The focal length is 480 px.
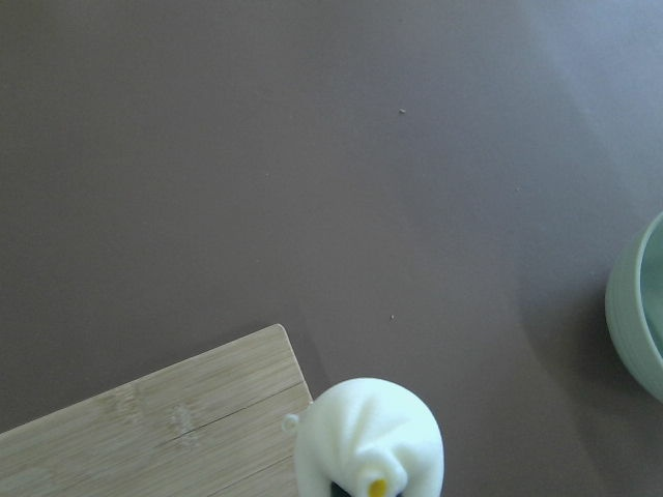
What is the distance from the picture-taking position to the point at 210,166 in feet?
0.97

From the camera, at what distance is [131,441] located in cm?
23.1

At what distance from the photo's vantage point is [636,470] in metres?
0.29

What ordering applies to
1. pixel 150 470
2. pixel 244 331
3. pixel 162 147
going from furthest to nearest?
pixel 162 147 > pixel 244 331 > pixel 150 470

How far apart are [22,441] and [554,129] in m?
0.38

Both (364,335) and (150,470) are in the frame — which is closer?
(150,470)

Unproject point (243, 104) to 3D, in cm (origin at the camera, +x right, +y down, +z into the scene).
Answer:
(-5.7, -9.6, 31.3)

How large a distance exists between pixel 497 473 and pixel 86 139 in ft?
1.01

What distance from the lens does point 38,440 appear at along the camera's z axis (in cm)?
22.4

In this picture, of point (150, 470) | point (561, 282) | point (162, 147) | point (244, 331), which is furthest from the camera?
point (561, 282)

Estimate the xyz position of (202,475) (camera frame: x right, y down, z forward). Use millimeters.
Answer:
(-62, 108, 232)

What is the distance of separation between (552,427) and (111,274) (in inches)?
10.70

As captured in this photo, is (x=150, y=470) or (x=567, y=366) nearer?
(x=150, y=470)

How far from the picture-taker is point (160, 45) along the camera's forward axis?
0.31 m

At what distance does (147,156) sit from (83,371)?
5.00 inches

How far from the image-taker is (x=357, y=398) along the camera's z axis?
6.03 inches

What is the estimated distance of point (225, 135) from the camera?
0.996 ft

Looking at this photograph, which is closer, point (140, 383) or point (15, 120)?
point (140, 383)

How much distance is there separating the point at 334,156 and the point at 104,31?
16.8cm

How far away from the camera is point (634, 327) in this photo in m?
0.27

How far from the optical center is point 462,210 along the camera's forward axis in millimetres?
320

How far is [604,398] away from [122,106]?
0.35 metres

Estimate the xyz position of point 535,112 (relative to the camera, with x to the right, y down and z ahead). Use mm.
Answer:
(150, -103, 357)
